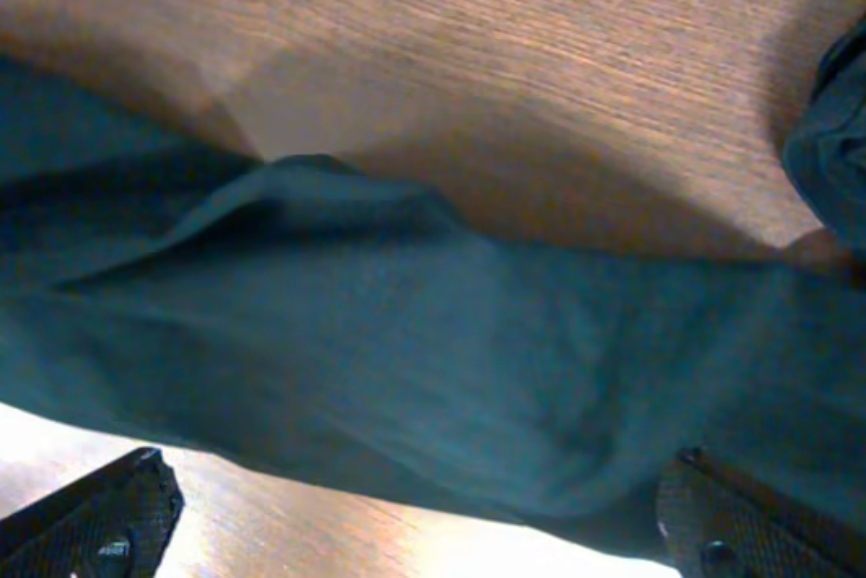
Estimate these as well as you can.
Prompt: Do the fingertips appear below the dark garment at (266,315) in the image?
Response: yes

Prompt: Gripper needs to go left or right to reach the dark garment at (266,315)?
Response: left

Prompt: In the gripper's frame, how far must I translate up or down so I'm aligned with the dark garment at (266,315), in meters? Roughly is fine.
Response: down: 0.07 meters

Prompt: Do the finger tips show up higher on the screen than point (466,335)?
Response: no

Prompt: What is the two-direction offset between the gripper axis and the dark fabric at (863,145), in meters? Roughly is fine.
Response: right: 0.18 meters; up: 0.03 meters

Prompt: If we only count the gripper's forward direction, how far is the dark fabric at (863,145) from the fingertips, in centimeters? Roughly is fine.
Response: 15 centimeters

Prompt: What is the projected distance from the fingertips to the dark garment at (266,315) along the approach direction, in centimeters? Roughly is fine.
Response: 19 centimeters

